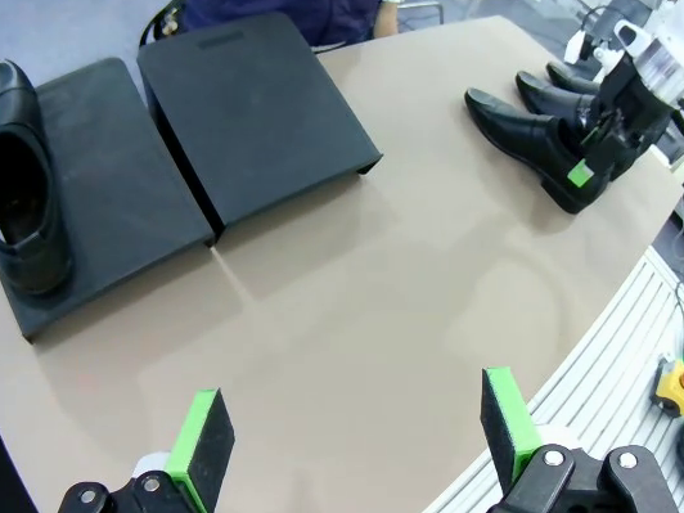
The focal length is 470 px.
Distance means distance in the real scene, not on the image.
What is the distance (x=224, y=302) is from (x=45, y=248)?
0.674 feet

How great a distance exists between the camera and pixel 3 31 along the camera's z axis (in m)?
1.83

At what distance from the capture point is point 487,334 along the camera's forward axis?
20.89 inches

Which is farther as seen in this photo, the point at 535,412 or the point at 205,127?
the point at 535,412

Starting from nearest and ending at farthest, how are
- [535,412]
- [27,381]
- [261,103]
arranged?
[27,381] → [261,103] → [535,412]

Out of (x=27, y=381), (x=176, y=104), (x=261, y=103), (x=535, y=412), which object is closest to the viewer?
(x=27, y=381)

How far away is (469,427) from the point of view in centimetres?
46.7

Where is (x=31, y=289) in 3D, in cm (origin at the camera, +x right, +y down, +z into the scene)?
(-26.2, 2.8, 33.4)

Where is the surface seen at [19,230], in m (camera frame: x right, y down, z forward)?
(-0.296, -0.024, 0.358)

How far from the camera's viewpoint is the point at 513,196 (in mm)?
662

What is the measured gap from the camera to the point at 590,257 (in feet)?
2.09

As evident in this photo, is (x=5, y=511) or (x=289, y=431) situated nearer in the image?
(x=289, y=431)

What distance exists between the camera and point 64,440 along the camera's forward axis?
0.37 meters

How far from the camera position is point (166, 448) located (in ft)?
1.28

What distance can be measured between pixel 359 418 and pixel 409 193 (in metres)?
0.30

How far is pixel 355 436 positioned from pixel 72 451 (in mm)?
278

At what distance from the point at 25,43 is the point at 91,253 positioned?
2258 mm

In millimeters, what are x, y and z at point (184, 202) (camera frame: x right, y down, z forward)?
(-156, -54, 444)

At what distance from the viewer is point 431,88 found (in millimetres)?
746

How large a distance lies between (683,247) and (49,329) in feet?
8.92

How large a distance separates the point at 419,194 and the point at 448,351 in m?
0.22

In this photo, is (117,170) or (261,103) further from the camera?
(261,103)

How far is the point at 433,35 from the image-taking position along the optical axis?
84.7cm
